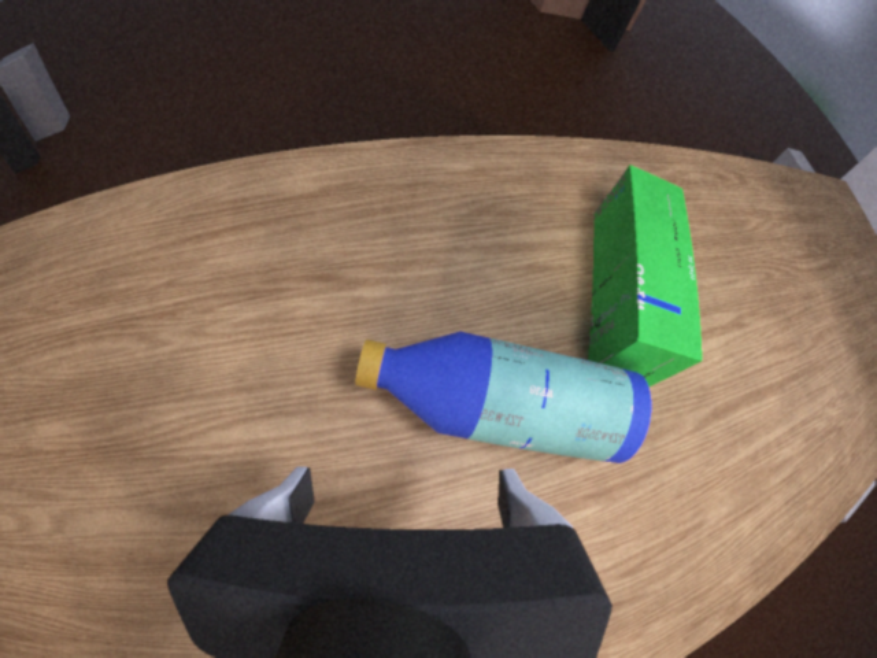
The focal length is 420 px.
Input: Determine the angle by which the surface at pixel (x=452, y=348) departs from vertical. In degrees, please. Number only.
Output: 53
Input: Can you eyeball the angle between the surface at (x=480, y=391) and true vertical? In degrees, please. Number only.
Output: 71
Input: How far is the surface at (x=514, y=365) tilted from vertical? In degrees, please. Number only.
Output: 75
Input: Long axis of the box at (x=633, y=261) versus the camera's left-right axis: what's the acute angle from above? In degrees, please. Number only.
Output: 78
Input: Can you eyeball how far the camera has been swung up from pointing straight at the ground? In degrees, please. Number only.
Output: 24
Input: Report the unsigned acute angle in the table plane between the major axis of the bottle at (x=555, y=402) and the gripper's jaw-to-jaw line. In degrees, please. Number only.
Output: 11
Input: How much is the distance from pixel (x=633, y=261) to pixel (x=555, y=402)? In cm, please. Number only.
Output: 13
